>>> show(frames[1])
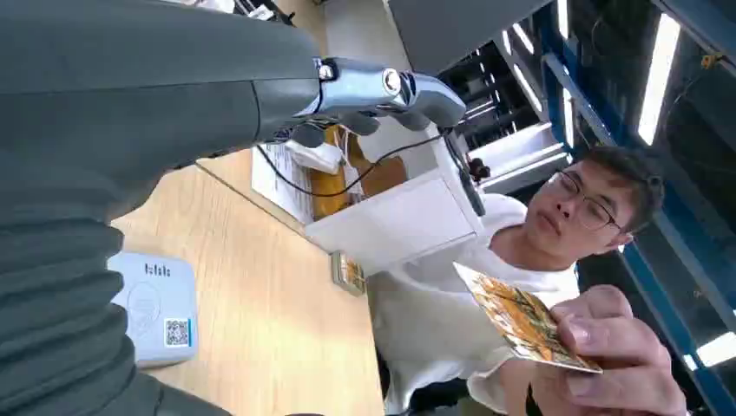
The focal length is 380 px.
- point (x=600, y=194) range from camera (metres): 0.591
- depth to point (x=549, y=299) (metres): 0.659
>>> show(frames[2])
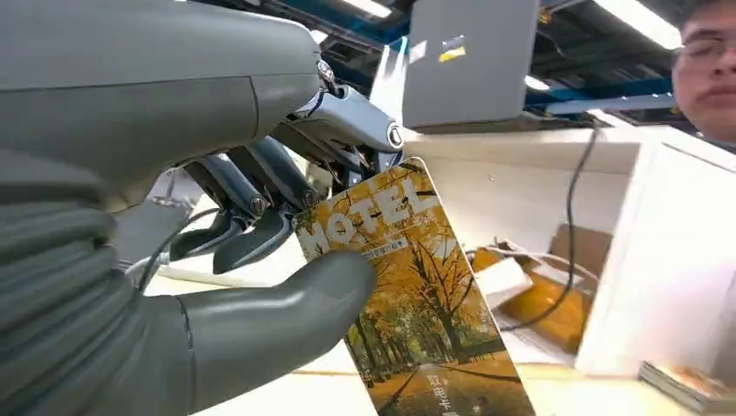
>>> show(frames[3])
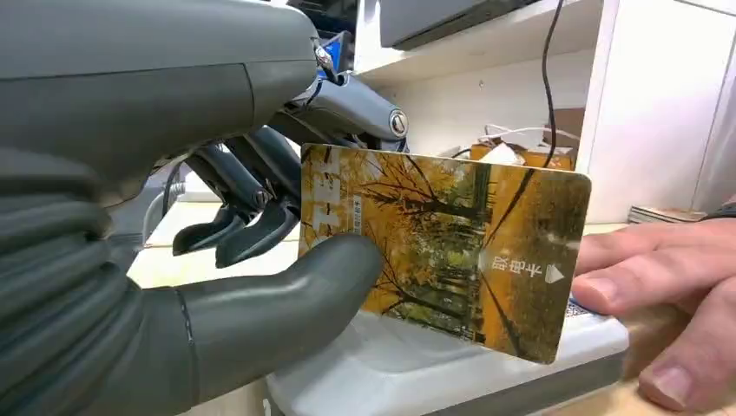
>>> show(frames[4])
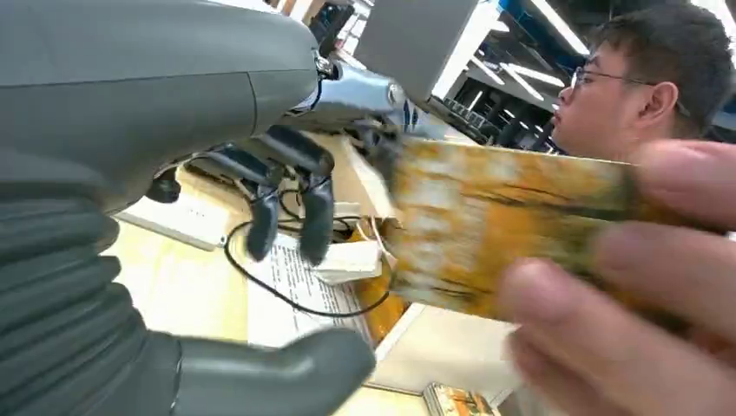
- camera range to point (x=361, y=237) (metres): 0.535
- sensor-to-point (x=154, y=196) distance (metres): 0.390
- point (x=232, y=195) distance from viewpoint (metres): 0.520
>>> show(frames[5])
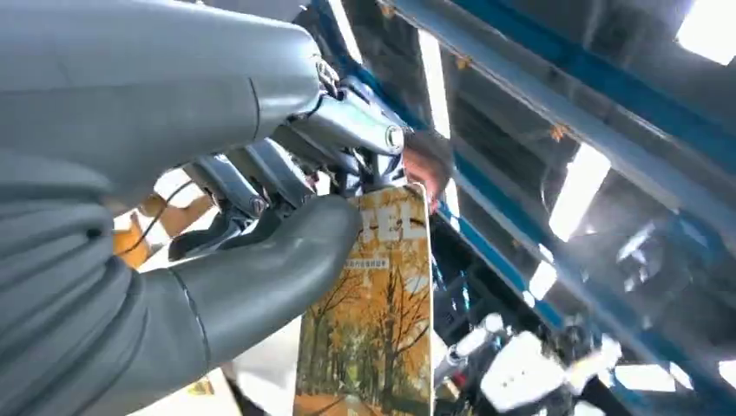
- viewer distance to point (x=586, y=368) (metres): 1.732
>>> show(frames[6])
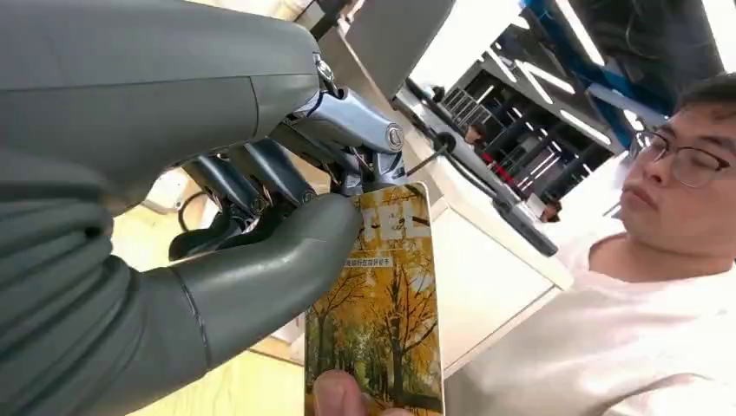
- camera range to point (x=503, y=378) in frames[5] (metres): 1.822
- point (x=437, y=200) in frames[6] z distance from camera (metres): 0.323
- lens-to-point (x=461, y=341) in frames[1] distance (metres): 0.690
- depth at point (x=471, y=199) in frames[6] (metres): 0.317
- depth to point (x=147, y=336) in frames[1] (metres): 0.264
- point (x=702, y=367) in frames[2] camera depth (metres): 0.408
